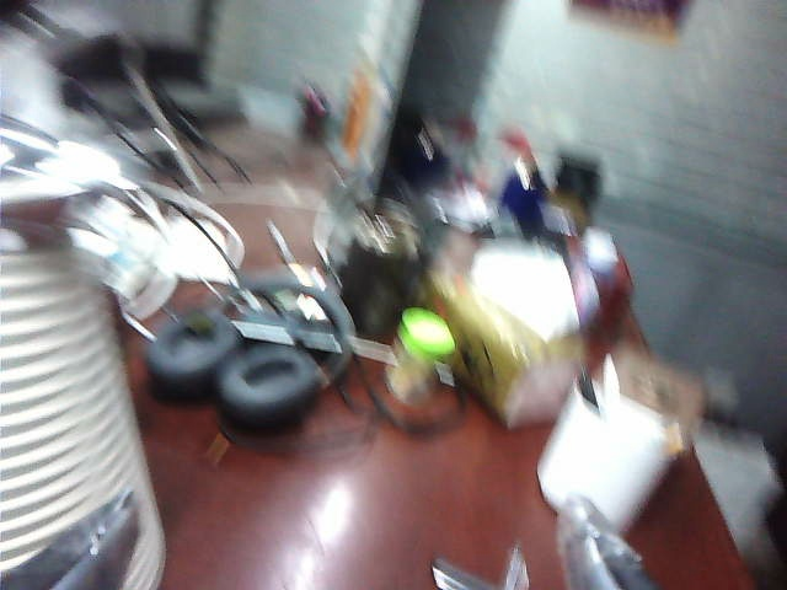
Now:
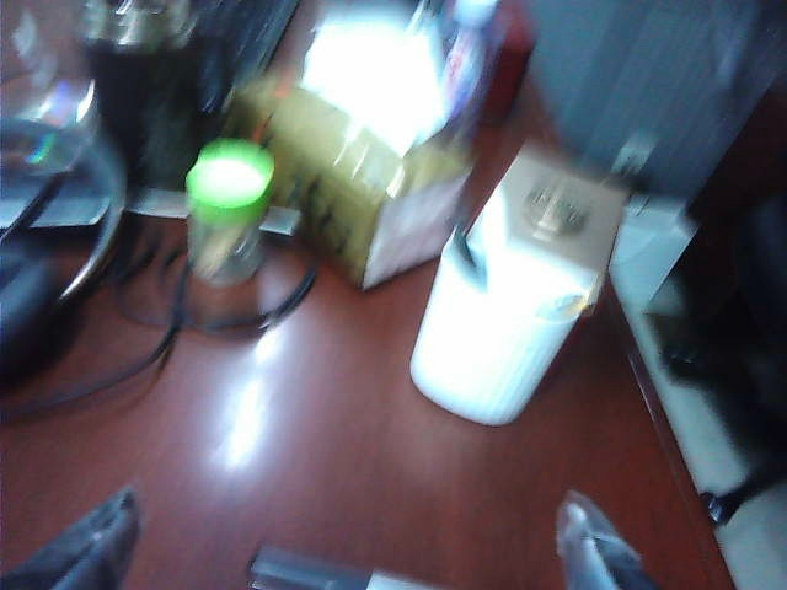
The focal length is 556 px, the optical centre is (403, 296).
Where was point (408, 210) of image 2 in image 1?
[546, 378]
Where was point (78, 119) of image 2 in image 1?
[335, 290]
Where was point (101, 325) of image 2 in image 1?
[334, 414]
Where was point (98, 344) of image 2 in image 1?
[333, 424]
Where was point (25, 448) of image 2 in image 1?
[293, 471]
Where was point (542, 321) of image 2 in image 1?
[645, 453]
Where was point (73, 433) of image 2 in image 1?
[320, 470]
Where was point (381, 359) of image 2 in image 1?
[517, 476]
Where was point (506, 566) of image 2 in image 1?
out of view
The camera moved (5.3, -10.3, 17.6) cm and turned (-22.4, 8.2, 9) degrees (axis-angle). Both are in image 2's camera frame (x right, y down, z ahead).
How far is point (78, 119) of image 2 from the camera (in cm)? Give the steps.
Same point in image 1: (335, 290)
Lens distortion: small
With the camera's turn undone = (335, 290) rotated by (22.4, -8.2, -9) degrees = (224, 76)
Parallax in x = 224 - 78 = 146 px
Pixels from centre = 224 - 403 = -179 px
Depth = (focal length * move right - pixels from centre * move ahead) / parallax = (556 * 5.3 - (-179) * 17.6) / 146 = (2946.8 - (-3150.4)) / 146 = 6097.2 / 146 = 41.8 cm
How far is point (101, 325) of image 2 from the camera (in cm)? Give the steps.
Same point in image 1: (334, 414)
Lens distortion: small
With the camera's turn undone = (334, 414) rotated by (22.4, -8.2, -9) degrees = (254, 211)
Parallax in x = 254 - 101 = 153 px
Pixels from centre = 254 - 403 = -149 px
Depth = (focal length * move right - pixels from centre * move ahead) / parallax = (556 * 5.3 - (-149) * 17.6) / 153 = (2946.8 - (-2622.4)) / 153 = 5569.2 / 153 = 36.4 cm
